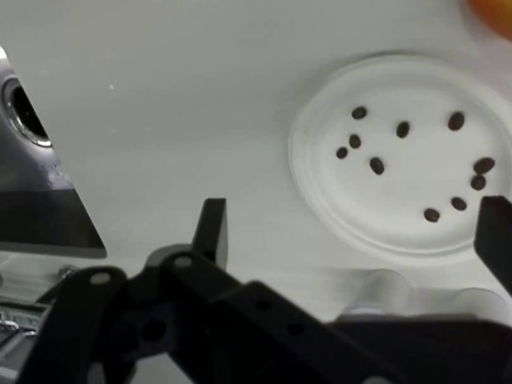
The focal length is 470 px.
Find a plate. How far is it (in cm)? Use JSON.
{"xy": [415, 174], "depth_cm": 29.9}
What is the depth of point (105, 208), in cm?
47.0
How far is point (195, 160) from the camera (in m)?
0.38
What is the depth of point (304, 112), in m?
0.30
